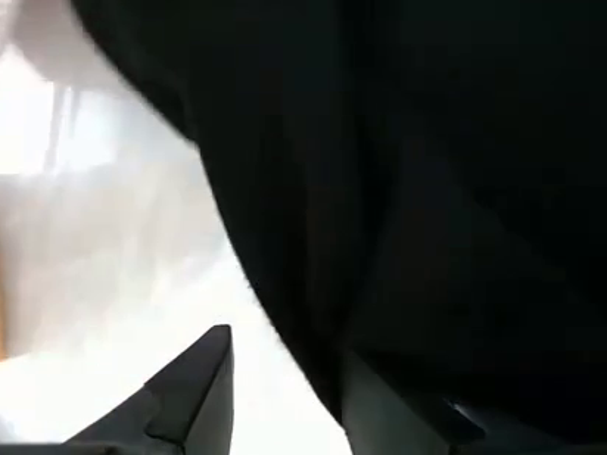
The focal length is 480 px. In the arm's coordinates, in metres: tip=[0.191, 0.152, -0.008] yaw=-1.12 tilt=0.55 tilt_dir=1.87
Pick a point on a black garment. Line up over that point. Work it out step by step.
Black garment: at (450, 139)
Going straight down, the gripper lands at: (284, 348)
Error right in the image ≈ 0.030 m
Error up in the image ≈ 0.046 m
Image right, in the arm's axes = (cos(yaw), sin(yaw)) = (cos(-1.12), sin(-1.12)) = (0.436, -0.900)
Image up, in the arm's axes = (-sin(yaw), cos(yaw)) = (0.900, 0.436)
Move = error right · image right + error up · image up = 0.030 · (0.436, -0.900) + 0.046 · (0.900, 0.436) = (0.054, -0.007) m
New position = tip + move = (0.191, 0.152) + (0.054, -0.007) = (0.245, 0.145) m
Length of the move = √(0.054² + (-0.007)²) = 0.054 m
Lined up before moving (within 0.02 m)? 0.054 ≥ 0.02, so no
